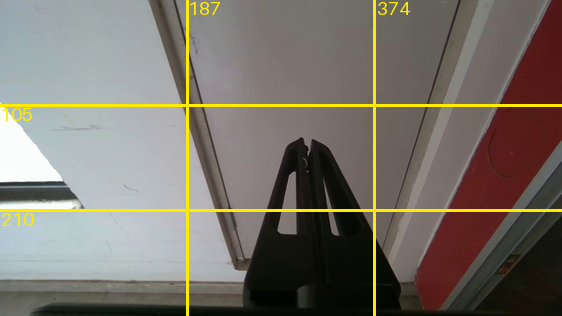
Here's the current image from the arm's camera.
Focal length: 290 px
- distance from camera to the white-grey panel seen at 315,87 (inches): 24
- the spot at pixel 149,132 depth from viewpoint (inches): 26
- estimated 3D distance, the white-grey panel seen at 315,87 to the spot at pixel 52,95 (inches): 22
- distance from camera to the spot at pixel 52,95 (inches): 24
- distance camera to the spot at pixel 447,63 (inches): 22
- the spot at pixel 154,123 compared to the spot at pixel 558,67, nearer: spot at pixel 558,67
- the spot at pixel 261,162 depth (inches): 29
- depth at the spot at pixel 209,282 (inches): 45
